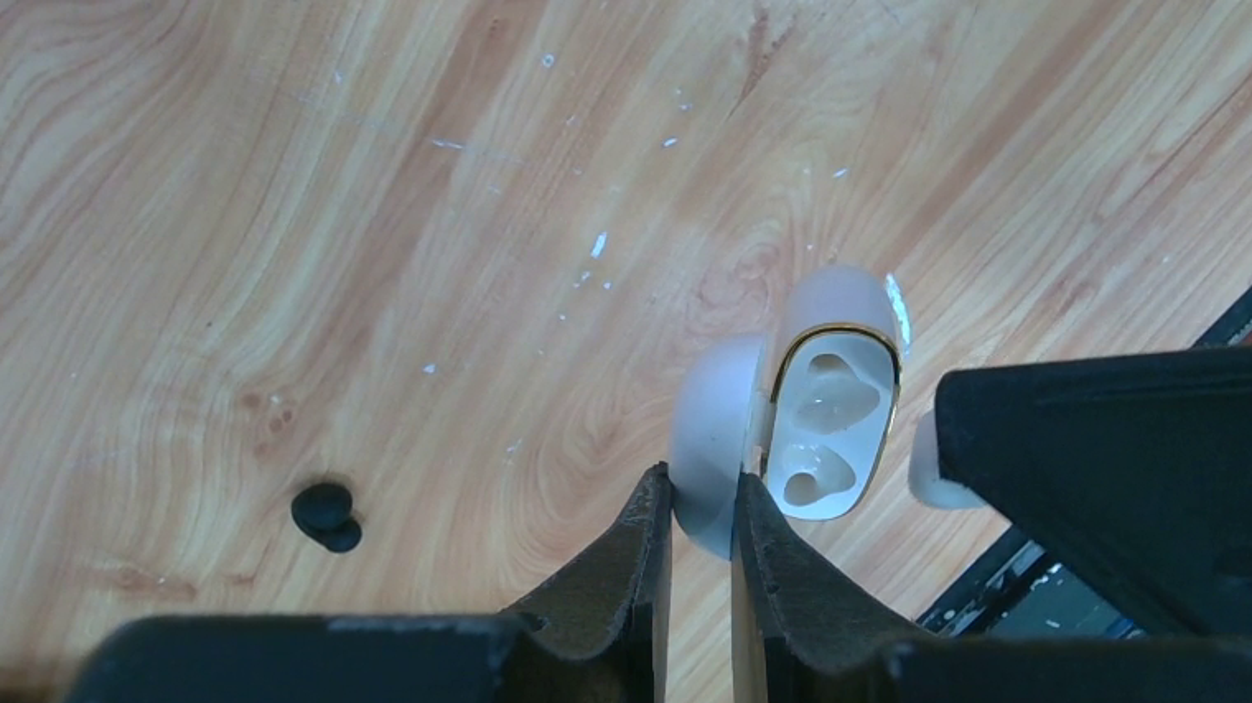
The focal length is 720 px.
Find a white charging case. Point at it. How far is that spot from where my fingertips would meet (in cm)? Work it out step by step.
Where the fingertips would meet: pixel (704, 485), depth ~ 14.9 cm
White charging case: pixel (793, 428), depth ~ 13.9 cm
Ahead = object depth - fingertip depth = 13.9 - 14.9 = -1.0 cm
Right of the fingertips ~ 1.7 cm
Down from the fingertips ~ -1.2 cm
Total distance = sqrt(ahead**2 + right**2 + down**2) = sqrt((-1.0)**2 + 1.7**2 + (-1.2)**2) = 2.3 cm
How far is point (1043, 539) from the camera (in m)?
0.085
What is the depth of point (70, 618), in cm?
26.1
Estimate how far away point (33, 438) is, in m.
0.227
